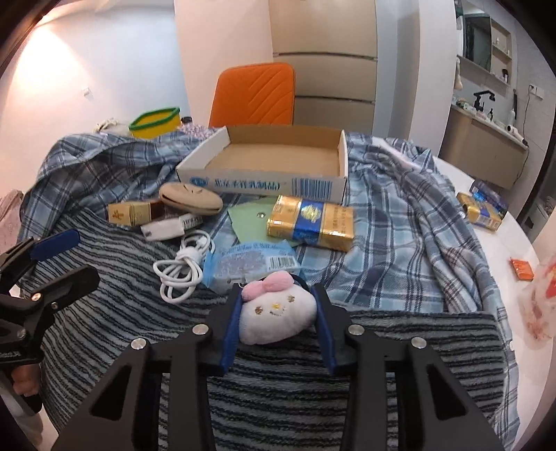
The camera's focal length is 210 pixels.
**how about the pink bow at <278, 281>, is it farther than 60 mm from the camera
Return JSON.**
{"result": true}

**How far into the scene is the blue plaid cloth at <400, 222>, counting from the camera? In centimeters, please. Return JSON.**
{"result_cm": 23.6}

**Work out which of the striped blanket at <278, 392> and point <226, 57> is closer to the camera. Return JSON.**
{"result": "striped blanket at <278, 392>"}

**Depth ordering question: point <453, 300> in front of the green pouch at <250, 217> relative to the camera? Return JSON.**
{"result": true}

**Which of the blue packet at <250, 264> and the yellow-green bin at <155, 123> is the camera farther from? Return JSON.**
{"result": "yellow-green bin"}

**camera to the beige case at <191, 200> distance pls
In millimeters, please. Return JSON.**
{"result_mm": 219}

